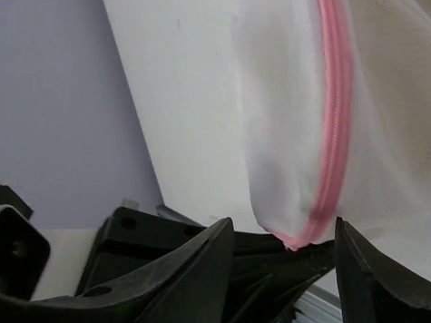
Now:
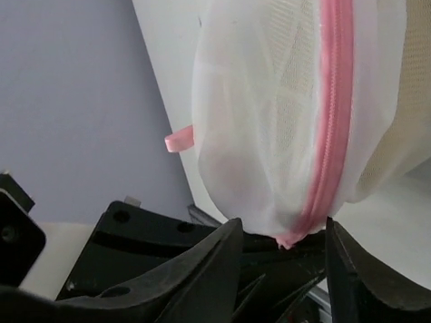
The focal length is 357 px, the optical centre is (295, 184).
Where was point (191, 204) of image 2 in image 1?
[160, 204]
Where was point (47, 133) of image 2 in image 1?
[10, 130]
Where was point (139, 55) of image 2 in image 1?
[108, 54]
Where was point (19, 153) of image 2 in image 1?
out of view
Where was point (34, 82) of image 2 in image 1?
out of view
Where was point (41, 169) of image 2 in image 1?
[3, 166]
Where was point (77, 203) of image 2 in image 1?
[42, 202]
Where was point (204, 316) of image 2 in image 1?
on the gripper
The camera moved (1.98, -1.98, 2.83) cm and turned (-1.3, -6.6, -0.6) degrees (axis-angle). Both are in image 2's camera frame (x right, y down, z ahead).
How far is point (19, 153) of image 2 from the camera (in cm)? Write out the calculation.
Same point in image 1: out of view, so can't triangulate
Depth ≈ 53.8 cm
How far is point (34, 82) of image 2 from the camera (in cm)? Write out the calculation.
Same point in image 1: out of view, so can't triangulate
Depth ≈ 53.0 cm
